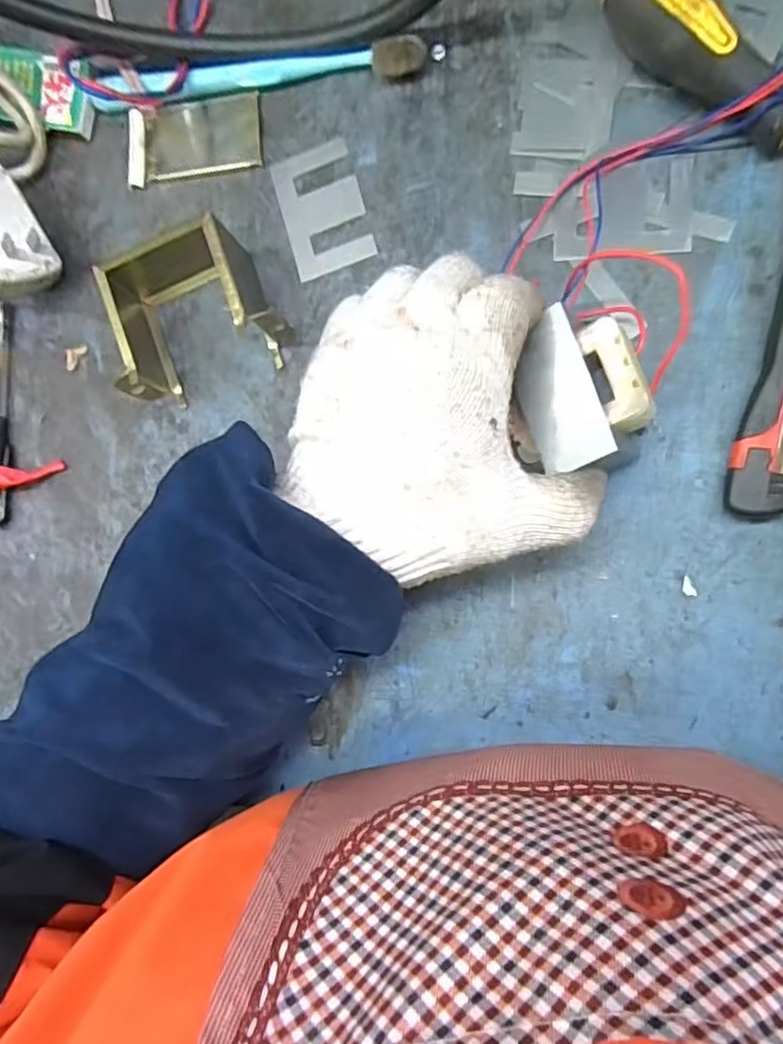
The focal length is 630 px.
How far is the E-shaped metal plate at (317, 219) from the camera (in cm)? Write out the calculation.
Edge pixels: (305, 150), (341, 271)
Actual size ≈ 6.7 cm
Size in the image = sqrt((341 - 305)^2 + (271 - 150)^2) = 126 px
Distance from the camera = focal length * actual size / size in the image = 630 * 6.7 / 126 = 33.5 cm
